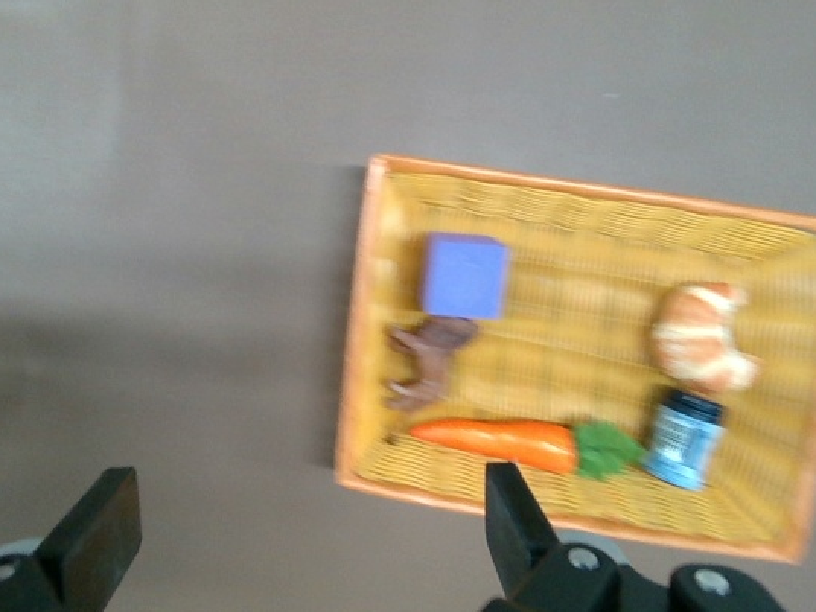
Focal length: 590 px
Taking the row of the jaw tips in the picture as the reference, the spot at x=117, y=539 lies below it.
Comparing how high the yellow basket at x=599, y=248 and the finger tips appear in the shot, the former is higher.
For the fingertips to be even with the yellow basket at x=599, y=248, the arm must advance 15 in.
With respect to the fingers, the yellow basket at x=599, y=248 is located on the right.
